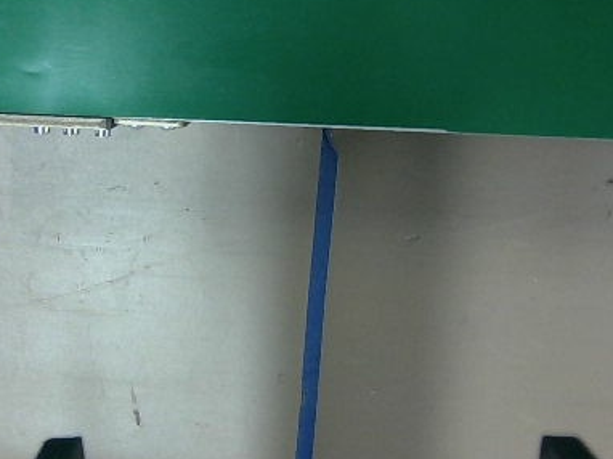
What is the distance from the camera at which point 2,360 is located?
17.17 inches

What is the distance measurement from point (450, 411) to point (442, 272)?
8.8 centimetres

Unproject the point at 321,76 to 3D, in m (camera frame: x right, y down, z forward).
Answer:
(0.007, -0.070, 0.337)

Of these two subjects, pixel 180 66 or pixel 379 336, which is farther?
pixel 379 336

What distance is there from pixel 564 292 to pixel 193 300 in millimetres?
216

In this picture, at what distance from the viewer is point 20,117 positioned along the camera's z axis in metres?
0.33

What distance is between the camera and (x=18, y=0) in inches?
12.64

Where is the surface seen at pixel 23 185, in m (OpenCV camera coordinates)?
(-0.160, -0.025, 0.412)

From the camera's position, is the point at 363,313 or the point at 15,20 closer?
the point at 15,20

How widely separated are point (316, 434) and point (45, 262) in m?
0.19

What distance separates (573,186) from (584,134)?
87 mm

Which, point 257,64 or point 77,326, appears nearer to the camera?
point 257,64

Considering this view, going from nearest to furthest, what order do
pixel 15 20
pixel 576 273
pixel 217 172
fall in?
1. pixel 15 20
2. pixel 217 172
3. pixel 576 273

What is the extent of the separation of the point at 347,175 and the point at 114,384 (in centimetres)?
18.6

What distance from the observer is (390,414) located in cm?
46.0

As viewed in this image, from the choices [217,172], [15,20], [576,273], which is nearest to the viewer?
[15,20]

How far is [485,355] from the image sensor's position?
45.4 centimetres

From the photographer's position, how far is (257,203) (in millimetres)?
423

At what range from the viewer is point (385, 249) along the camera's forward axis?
0.43 meters

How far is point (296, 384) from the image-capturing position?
45.1 centimetres

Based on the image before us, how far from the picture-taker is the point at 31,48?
32.6 centimetres

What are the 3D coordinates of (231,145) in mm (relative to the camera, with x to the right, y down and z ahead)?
(-42, -47, 414)

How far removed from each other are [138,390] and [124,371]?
15mm
